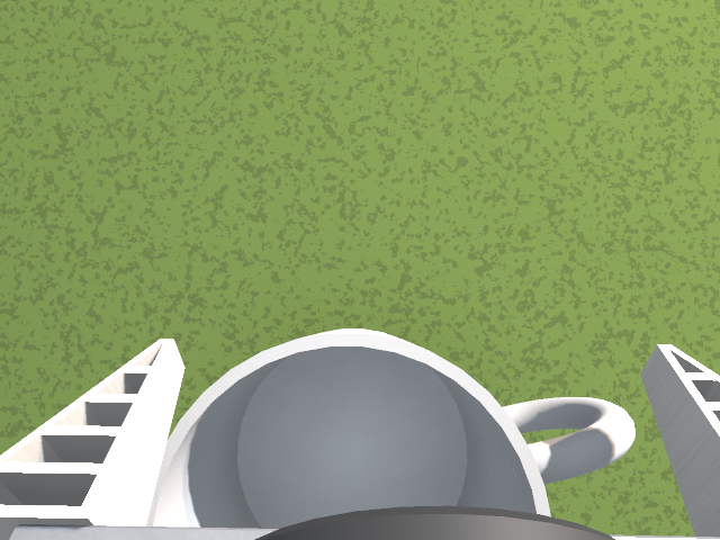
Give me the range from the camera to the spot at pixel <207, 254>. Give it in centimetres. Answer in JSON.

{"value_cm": 20.5}

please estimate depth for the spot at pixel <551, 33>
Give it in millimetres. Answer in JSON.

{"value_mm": 214}

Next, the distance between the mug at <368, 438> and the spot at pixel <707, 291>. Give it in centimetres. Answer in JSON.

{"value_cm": 14.3}

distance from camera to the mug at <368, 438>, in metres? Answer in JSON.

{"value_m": 0.194}

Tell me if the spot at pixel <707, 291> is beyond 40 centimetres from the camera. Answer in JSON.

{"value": false}

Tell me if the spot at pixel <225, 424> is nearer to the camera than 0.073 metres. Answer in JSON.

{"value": false}

